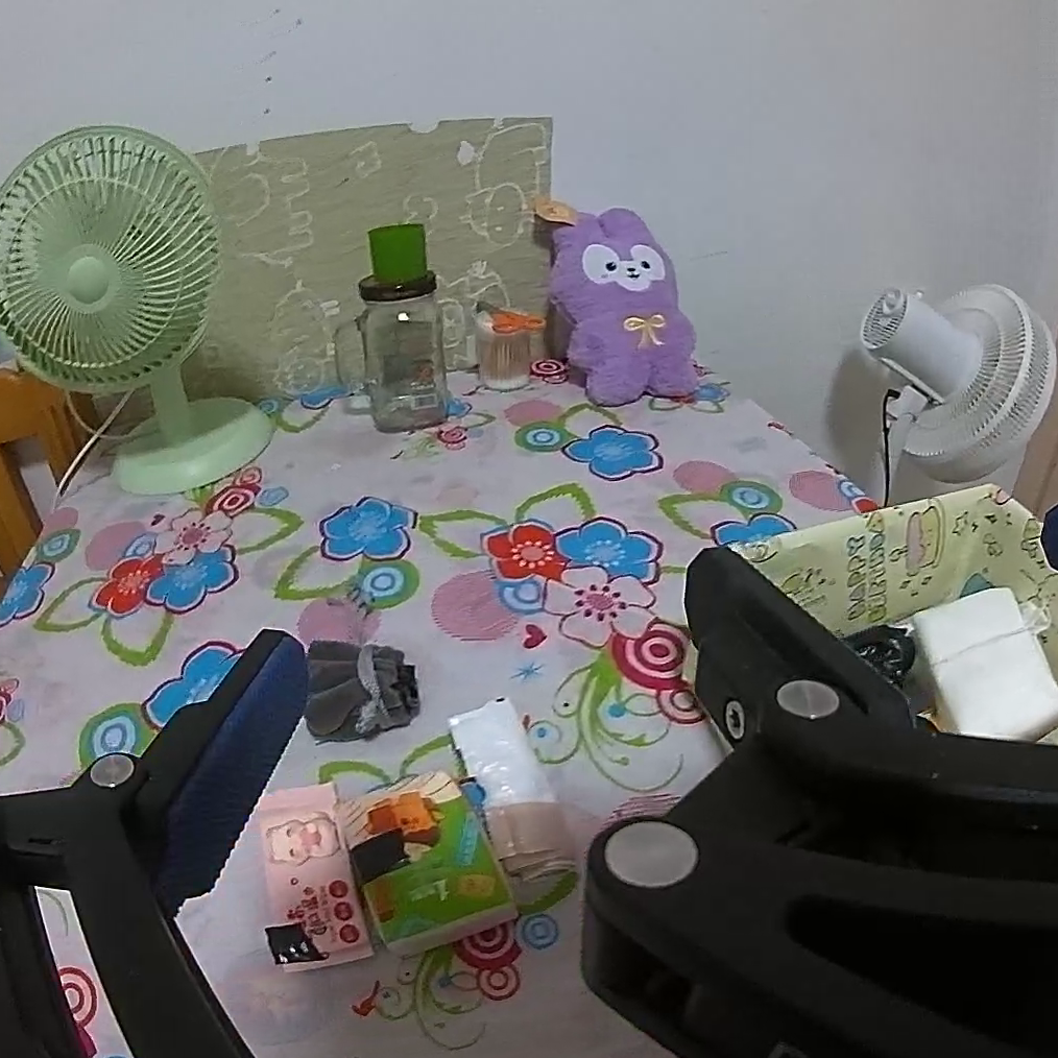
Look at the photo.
In 'the purple plush rabbit is ___ the camera than the green pack seen at <430, 867>', which phrase, farther from or closer to, would make the sentence right? farther from
With focus locked on the white tissue pack seen at <506, 768>, does the white floor fan seen at <961, 378> sit in front of the focus or behind the focus? behind the focus
Suppose the white tissue pack seen at <506, 768> is dragged straight away from the white floor fan seen at <961, 378>. Which way does it move in the camera's view, right or left? left
If the white floor fan seen at <961, 378> and the purple plush rabbit were accidentally swapped, on which side of the white floor fan seen at <961, 378> would the purple plush rabbit then be, left or right? right
Would choosing the pink pack seen at <314, 872> be an error if the request was for whichever of the pink pack seen at <314, 872> and the green desk fan seen at <111, 282> is further left in the image? yes
Leaving out the nearer of the pink pack seen at <314, 872> and the white floor fan seen at <961, 378> to the camera, is the white floor fan seen at <961, 378> the one left? yes
